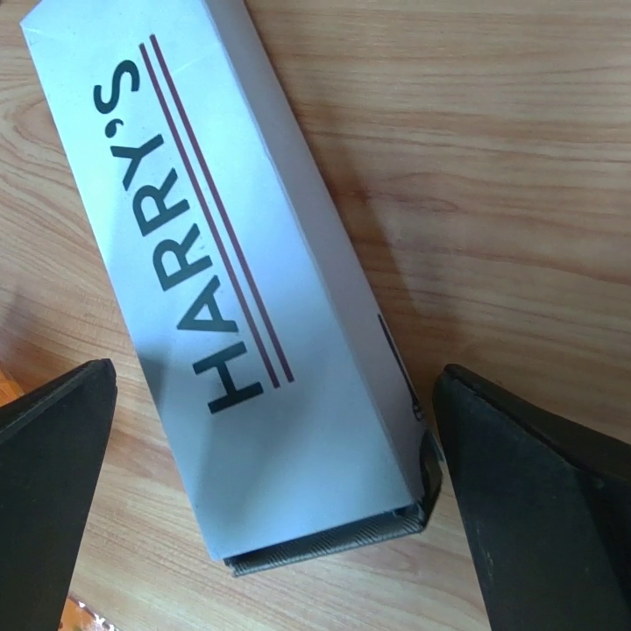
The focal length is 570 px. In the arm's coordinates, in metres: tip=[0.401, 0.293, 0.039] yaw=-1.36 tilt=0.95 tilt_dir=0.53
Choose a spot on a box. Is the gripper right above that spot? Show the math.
Box: pixel (301, 441)
Spot straight below the gripper: (274, 378)
Offset right in the picture ≈ 0.015 m
Offset up in the picture ≈ -0.012 m
Picture right, in the arm's axes = (cos(yaw), sin(yaw)) = (cos(-1.36), sin(-1.36)) = (0.209, -0.978)
Picture up, in the arm's axes = (-sin(yaw), cos(yaw)) = (0.978, 0.209)
Move = offset right * picture right + offset up * picture up = 0.015 * (0.209, -0.978) + (-0.012) * (0.978, 0.209) = (-0.009, -0.017) m
Target = tip + move = (0.401, 0.293) + (-0.009, -0.017) = (0.392, 0.276) m
Length of the move = sqrt((-0.009)^2 + (-0.017)^2) = 0.019 m
Lined up (within 0.02 m)? 0.019 < 0.02, so yes
